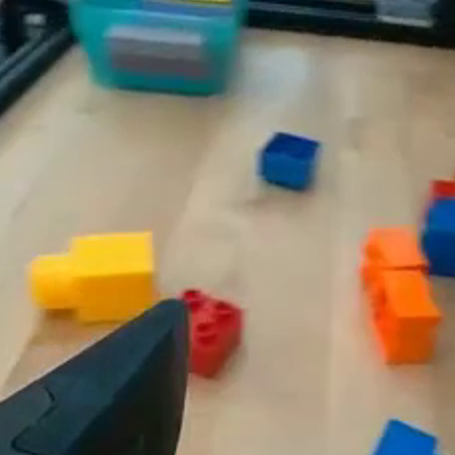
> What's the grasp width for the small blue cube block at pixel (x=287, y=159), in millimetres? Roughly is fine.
35 millimetres.
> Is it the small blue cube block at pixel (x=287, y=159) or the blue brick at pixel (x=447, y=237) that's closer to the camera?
The blue brick.
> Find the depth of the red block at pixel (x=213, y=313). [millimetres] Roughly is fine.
299 millimetres.
